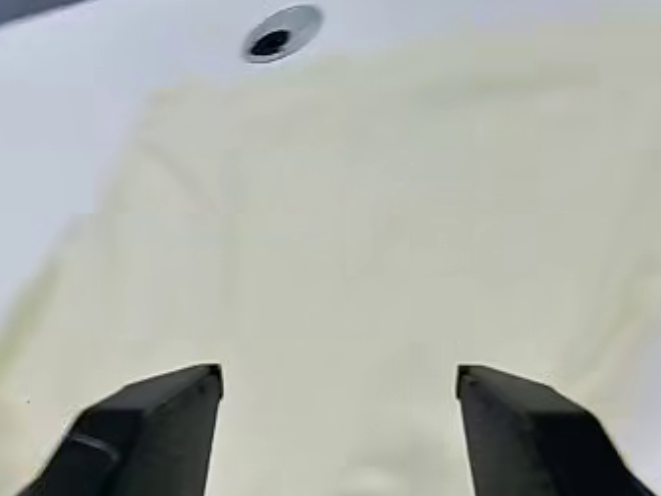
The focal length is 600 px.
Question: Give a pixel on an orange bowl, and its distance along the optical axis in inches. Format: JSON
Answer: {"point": null, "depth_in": null}

Question: Estimate depth: the point at (656, 309). Report lengths in inches. Format: JSON
Answer: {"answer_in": 7.8}

Question: How far is the point at (452, 259) away from the point at (181, 336)? Report lengths in inches. Format: JSON
Answer: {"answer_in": 4.8}

Question: Where in the image can you see the cloth? Format: JSON
Answer: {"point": [365, 230]}

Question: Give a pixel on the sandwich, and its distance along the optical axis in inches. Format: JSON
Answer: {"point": null, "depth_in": null}

